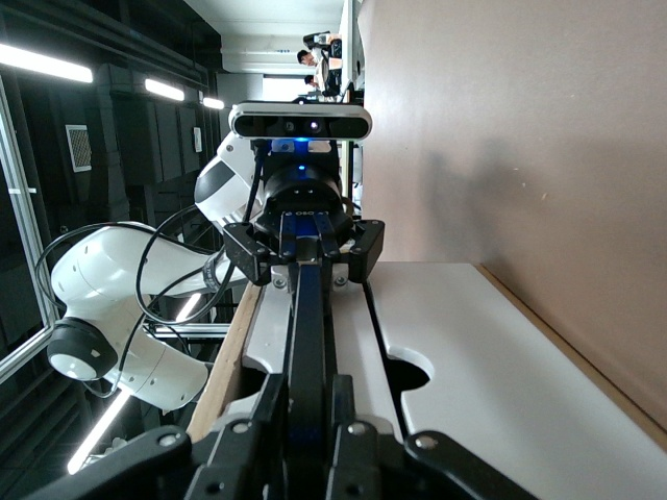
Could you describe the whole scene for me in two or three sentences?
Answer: The view appears turned on its side and shows a white robot arm with black cables and a black gripper carrying a silver and black camera. Smooth white panels with a curved cutout and wooden edges lie below it, next to a plain tan surface on the right. Bright tube lights and dark structures fill the left side, and people can be seen far off at the top.
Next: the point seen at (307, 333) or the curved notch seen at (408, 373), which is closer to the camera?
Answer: the point seen at (307, 333)
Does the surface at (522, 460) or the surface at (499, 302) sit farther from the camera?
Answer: the surface at (499, 302)
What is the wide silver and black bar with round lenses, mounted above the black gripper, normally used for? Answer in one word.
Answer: Imaging
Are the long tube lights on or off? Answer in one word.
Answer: On
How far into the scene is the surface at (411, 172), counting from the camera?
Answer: roughly 64.8 centimetres
